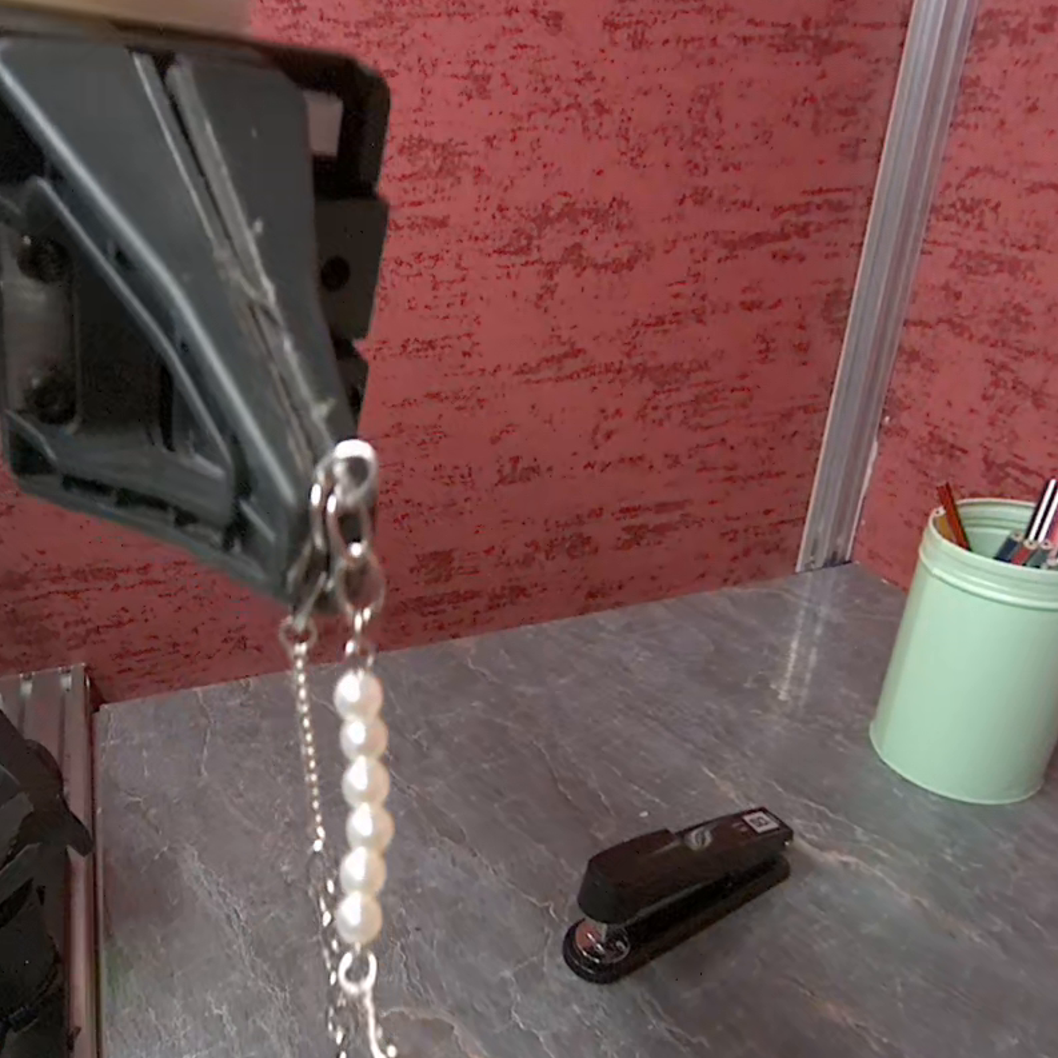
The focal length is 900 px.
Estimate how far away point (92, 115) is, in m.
0.118
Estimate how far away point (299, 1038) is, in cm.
44.9
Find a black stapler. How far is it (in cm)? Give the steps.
Location: (666, 883)
Edge pixels: (562, 944), (775, 817)
Size in pixels = √((775 - 562)² + (944 - 817)²) = 248 px
Real size ≈ 14.2 cm
Depth = focal length · real size / size in pixels = 900 · 14.2 / 248 = 51.5 cm
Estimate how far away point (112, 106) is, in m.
0.120
